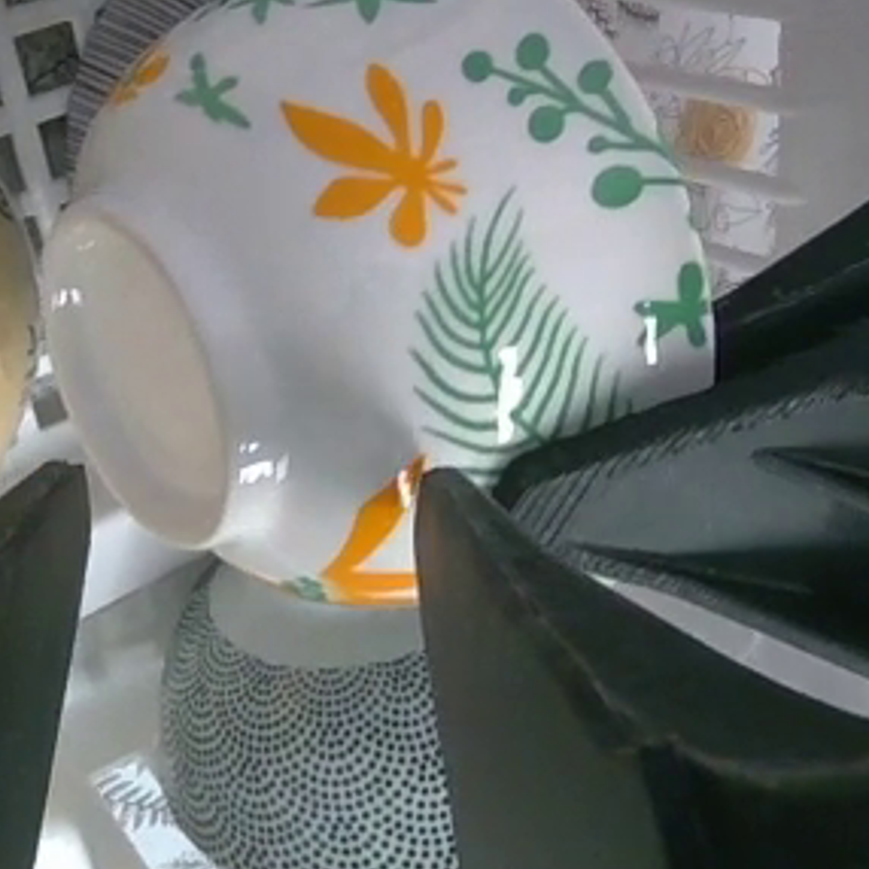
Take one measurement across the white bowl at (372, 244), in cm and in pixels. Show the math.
Actual size: about 7.9 cm
Edges: (183, 25), (504, 464)
Size in the image = sqrt((504 - 183)^2 + (464 - 25)^2) = 544 px
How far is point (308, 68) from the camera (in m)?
0.16
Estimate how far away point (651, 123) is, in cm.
15.4
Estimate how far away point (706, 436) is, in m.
0.15
